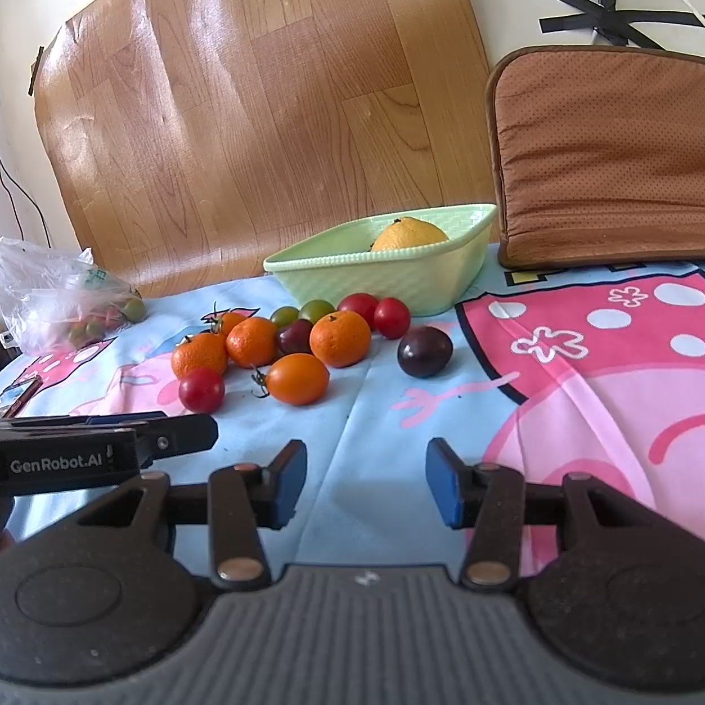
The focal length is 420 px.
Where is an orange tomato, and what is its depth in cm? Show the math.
Location: (297, 378)
Edge pixels: (276, 362), (320, 397)
Size in pixels = sqrt((320 - 276)**2 + (397 - 362)**2) = 56 px
True size ~ 3.1 cm
Distance from the camera = focal length * true size / size in pixels = 420 * 3.1 / 56 = 23.2 cm
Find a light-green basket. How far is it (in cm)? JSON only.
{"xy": [335, 264], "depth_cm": 29.3}
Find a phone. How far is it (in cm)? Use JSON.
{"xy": [7, 406], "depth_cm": 35.0}
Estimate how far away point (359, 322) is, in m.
0.259
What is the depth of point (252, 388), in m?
0.269
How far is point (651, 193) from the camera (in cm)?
38.1
